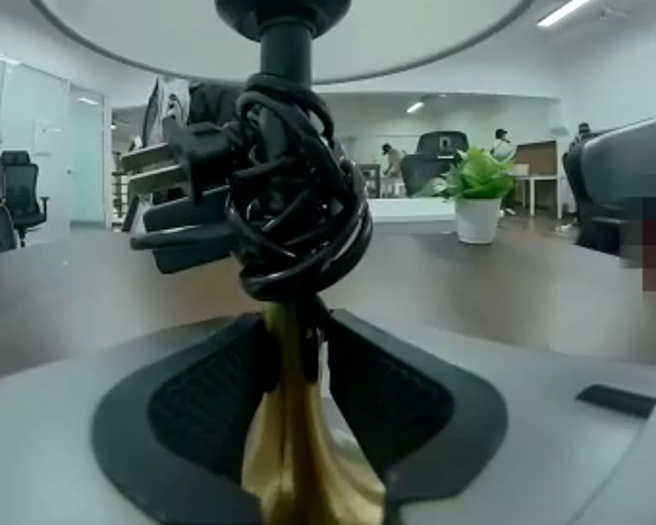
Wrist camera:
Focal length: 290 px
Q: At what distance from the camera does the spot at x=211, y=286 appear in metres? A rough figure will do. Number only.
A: 0.4
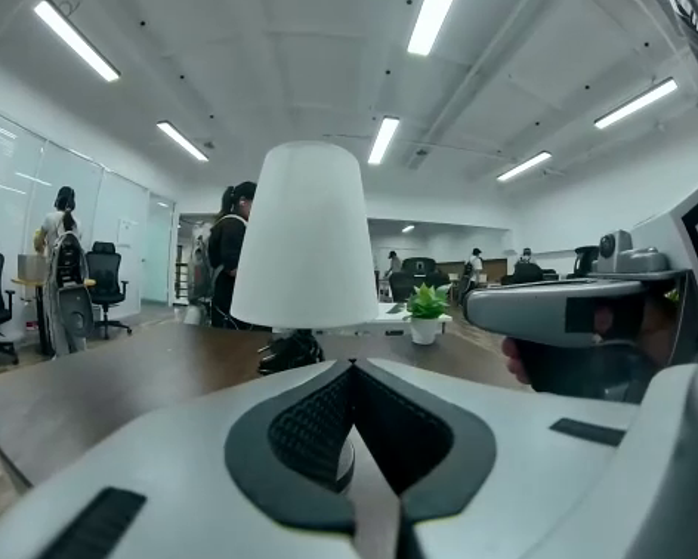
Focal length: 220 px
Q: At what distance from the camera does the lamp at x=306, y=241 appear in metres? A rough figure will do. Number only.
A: 0.2
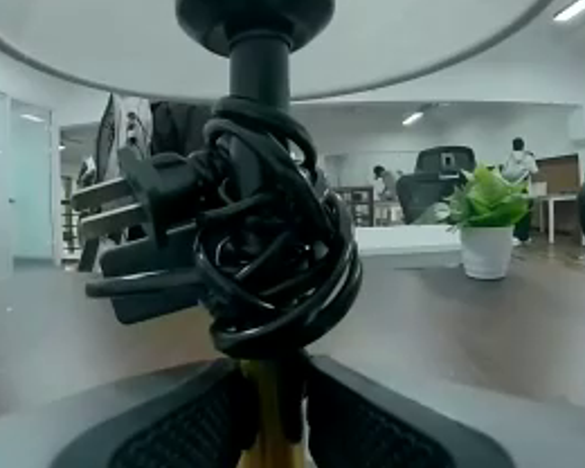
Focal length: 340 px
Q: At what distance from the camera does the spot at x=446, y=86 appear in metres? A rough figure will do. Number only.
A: 4.4
